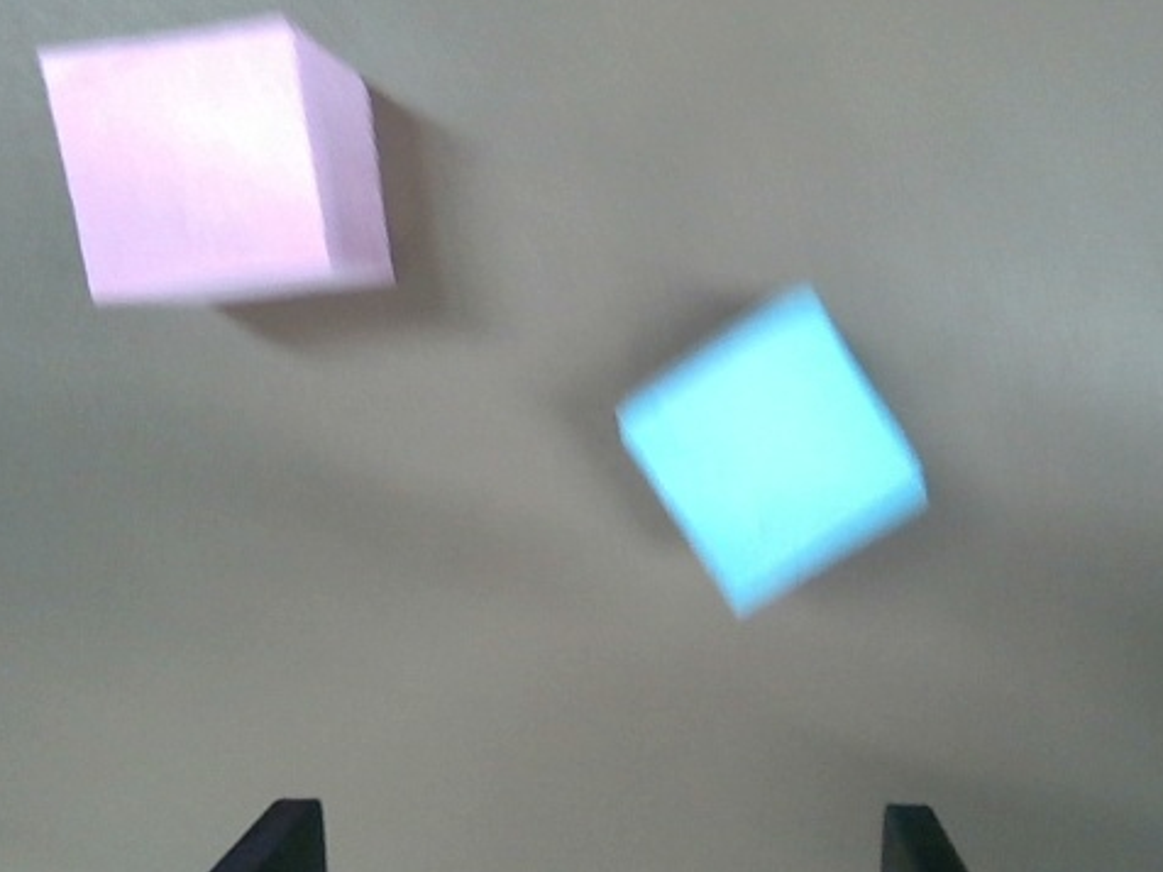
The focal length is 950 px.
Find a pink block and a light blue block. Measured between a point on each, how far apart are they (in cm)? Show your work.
Pink block: pixel (218, 147), depth ≈ 22.9 cm
Light blue block: pixel (765, 440), depth ≈ 23.9 cm
Gap across the image ≈ 15.1 cm
Depth gap = 23.9 - 22.9 = 1.0 cm
Distance = √(gap across the image² + depth gap²) = √(15.1² + 1.0²) = 15.1 cm
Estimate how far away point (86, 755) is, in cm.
32.8
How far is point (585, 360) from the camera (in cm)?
30.0
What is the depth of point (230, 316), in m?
0.30
